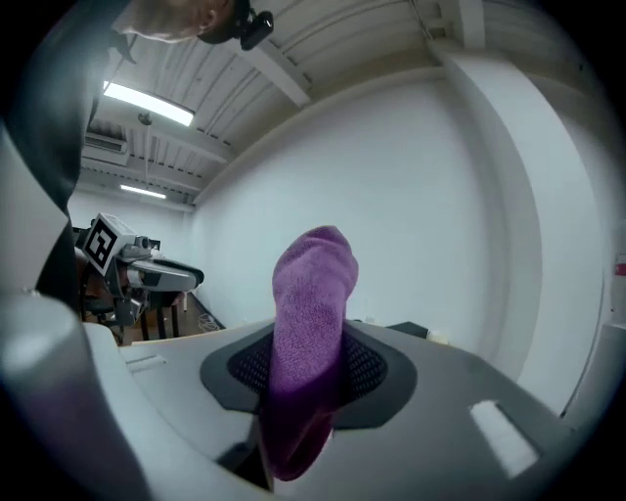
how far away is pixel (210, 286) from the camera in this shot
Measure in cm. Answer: Approximately 214 cm.
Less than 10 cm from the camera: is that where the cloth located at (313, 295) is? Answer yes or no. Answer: Yes.
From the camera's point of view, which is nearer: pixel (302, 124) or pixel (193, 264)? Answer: I'd say pixel (302, 124).
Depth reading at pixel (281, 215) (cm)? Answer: It's roughly 129 cm from the lens.
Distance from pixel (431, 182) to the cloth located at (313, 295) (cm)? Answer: That's roughly 99 cm.
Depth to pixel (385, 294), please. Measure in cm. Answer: About 76 cm.
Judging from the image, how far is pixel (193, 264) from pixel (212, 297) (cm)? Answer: I'd say 146 cm.
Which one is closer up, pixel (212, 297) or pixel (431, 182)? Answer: Pixel (431, 182) is nearer the lens.
